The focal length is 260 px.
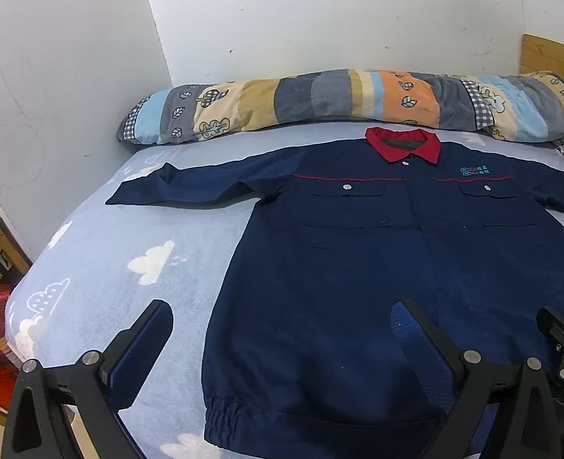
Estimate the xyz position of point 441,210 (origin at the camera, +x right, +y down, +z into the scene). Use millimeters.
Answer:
(235, -27, 331)

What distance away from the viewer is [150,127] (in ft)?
2.398

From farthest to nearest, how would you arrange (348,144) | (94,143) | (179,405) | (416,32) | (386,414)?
(416,32)
(94,143)
(348,144)
(179,405)
(386,414)

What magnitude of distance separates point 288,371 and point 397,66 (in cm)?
121.0

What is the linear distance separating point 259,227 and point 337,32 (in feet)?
3.286

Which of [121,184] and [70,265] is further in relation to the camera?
[121,184]

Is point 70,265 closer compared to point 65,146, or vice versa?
point 70,265

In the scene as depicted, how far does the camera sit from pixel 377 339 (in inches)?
8.44

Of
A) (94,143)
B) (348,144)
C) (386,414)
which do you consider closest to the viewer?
(386,414)

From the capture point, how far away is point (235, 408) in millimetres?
181

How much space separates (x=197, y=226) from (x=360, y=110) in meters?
0.508

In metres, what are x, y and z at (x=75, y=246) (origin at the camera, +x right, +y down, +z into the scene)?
(-0.454, 0.039, 0.435)

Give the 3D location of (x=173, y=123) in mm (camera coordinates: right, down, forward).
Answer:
(-340, -332, 715)

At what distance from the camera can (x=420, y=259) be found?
0.902 feet

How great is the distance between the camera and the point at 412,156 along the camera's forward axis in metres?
0.459

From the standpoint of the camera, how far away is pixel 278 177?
1.470 feet

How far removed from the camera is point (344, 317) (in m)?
0.239

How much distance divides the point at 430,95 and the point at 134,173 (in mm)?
876

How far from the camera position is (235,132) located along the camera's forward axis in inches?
29.00

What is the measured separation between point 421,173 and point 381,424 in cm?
40.3

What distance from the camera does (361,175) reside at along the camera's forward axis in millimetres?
433

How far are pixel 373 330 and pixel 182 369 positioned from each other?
199 mm
